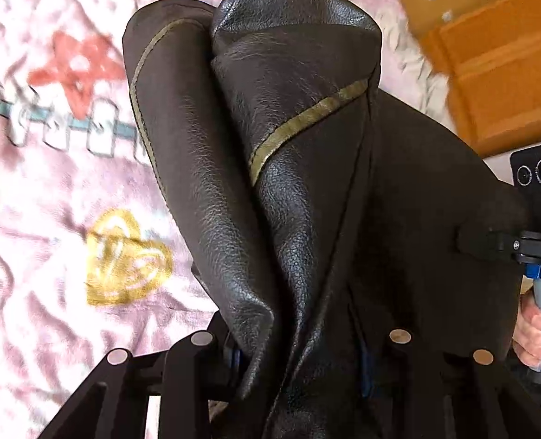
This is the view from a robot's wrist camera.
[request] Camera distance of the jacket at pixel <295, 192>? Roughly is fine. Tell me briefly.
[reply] Estimated at 8 cm.
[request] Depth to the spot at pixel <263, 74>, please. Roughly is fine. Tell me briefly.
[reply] 9 cm, roughly.
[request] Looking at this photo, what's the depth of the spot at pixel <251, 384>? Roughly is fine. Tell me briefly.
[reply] 7 cm.
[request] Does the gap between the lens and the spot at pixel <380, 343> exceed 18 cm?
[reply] No
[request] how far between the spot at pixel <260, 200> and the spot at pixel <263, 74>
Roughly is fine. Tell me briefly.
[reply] approx 5 cm
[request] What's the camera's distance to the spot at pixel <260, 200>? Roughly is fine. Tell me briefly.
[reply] Roughly 9 cm.
